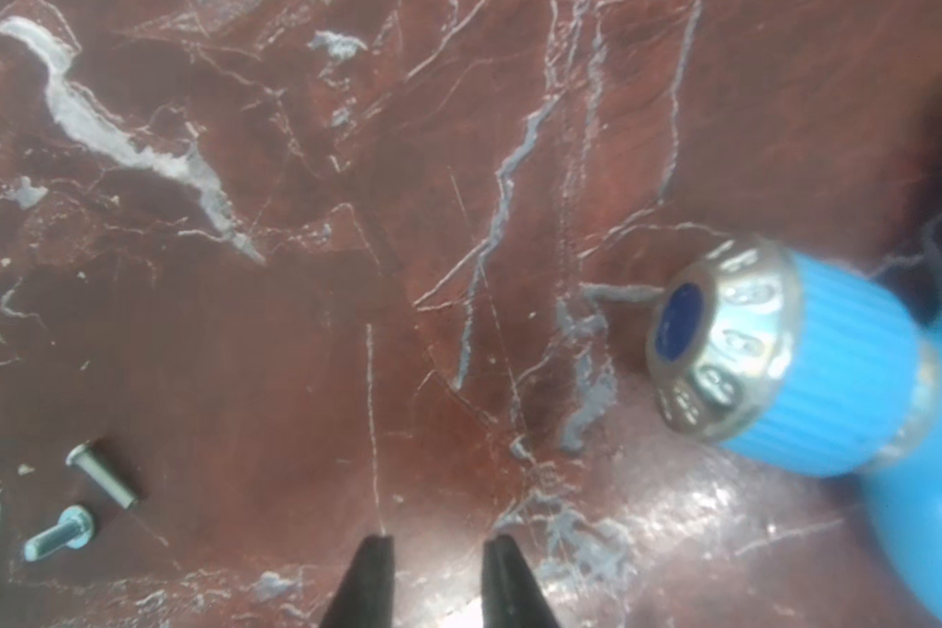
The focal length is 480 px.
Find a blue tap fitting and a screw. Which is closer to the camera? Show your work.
Blue tap fitting: pixel (796, 369), depth: about 7.6 cm
Screw: pixel (81, 457), depth: about 13.9 cm
Depths: 7.6 < 13.9
Closer: blue tap fitting
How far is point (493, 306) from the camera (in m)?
0.124
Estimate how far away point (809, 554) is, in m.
0.111
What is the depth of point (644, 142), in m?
0.117
